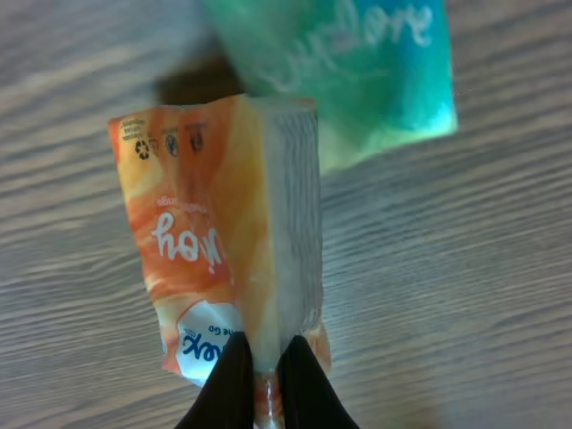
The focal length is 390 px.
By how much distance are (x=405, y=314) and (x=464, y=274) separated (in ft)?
0.105

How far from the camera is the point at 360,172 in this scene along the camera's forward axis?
0.139 m

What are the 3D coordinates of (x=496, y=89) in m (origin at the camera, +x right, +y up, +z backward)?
(0.067, 0.040, -0.123)

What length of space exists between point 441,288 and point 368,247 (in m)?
0.042

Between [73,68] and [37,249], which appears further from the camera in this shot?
[37,249]

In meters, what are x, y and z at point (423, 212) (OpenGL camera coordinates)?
(0.053, 0.001, -0.148)

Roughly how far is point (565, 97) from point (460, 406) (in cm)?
17.7

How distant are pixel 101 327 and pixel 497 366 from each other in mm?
201

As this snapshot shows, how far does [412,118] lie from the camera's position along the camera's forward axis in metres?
0.121

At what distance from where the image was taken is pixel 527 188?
0.143 metres

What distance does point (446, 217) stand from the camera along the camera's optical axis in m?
0.150

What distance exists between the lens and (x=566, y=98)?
125 millimetres

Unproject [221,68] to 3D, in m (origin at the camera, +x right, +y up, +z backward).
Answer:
(-0.020, 0.045, -0.118)

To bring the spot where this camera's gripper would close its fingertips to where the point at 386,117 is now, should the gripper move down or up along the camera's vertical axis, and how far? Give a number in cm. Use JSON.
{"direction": "up", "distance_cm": 6.5}

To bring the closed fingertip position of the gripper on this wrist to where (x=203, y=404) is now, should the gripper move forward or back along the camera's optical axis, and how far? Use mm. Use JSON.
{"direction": "back", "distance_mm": 34}

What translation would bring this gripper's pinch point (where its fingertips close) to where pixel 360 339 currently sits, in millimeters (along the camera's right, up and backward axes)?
(38, -26, -94)

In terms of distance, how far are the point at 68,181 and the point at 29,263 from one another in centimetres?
4.9

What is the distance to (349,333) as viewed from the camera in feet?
0.611

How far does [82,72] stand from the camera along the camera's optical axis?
0.118m

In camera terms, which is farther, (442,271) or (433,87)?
(442,271)

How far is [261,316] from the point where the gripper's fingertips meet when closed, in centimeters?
2.0

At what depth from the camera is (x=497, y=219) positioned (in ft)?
0.495

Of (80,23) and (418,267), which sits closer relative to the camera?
(80,23)

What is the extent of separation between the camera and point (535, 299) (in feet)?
0.574

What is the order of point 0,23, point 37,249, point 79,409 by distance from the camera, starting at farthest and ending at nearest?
point 79,409, point 37,249, point 0,23

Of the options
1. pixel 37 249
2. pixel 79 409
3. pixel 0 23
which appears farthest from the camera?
pixel 79 409

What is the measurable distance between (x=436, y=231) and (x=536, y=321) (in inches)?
3.11
